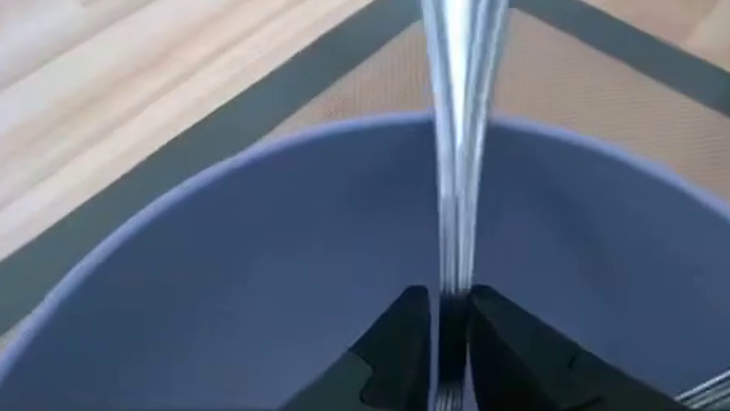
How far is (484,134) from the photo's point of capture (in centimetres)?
10.5

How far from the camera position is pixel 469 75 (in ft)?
0.339

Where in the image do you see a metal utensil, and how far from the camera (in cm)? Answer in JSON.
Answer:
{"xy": [450, 121], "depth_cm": 10.4}

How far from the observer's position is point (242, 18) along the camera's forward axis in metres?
0.253

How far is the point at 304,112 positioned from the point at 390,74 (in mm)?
42

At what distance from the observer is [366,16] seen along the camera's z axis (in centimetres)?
24.8

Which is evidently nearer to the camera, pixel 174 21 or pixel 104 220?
pixel 104 220

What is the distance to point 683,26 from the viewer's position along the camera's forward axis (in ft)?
0.767

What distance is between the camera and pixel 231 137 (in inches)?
8.30

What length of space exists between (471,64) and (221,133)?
0.134 m

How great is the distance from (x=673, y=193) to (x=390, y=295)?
68 millimetres

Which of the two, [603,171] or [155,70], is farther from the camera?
[155,70]

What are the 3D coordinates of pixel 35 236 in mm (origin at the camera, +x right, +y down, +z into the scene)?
(-116, 11, 190)

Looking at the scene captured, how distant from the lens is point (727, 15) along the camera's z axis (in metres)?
0.236

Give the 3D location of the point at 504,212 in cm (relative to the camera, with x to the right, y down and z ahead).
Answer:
(3.3, 0.2, 11.8)

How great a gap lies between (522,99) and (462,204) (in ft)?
0.420

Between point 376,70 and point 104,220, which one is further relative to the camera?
point 376,70

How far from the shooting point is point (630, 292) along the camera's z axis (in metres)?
0.110
